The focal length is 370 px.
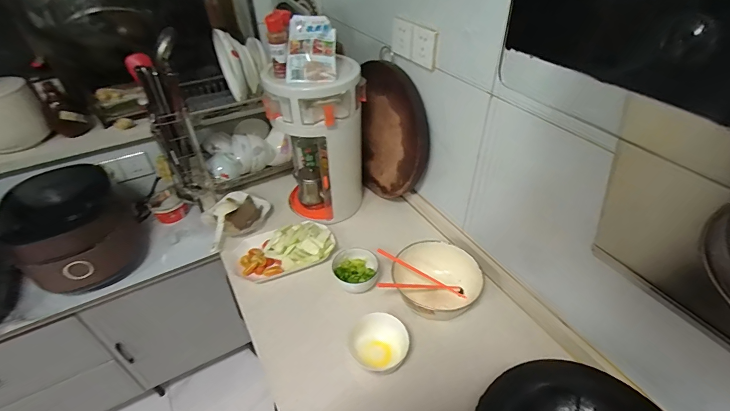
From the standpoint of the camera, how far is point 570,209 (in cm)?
75.4

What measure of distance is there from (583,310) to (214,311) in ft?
3.426

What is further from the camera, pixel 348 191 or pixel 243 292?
pixel 348 191

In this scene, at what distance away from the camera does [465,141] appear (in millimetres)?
971

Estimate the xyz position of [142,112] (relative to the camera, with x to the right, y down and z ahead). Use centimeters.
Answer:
(-68.7, -28.7, 114.1)

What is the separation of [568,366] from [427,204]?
60.4cm

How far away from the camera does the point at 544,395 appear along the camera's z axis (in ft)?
1.853

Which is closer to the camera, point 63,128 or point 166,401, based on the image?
point 63,128

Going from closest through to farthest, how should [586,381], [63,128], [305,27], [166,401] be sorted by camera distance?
[586,381], [305,27], [63,128], [166,401]

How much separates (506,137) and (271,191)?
0.761m

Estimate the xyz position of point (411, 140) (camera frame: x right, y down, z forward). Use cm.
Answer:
(12.1, -16.8, 96.1)

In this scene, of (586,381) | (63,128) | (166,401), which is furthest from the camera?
(166,401)

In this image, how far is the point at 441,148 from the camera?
100.3cm

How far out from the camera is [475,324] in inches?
34.91

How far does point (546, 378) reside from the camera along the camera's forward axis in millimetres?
571

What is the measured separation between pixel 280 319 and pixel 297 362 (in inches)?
4.39

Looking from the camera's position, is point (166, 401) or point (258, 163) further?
point (166, 401)

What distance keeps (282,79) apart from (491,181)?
21.03 inches

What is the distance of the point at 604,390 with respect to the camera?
0.572m

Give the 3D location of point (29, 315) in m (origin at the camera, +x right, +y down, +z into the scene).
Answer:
(-0.822, 0.270, 0.905)

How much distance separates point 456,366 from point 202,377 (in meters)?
1.056

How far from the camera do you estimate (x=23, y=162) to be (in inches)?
39.75

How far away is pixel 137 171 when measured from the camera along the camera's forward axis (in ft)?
3.870
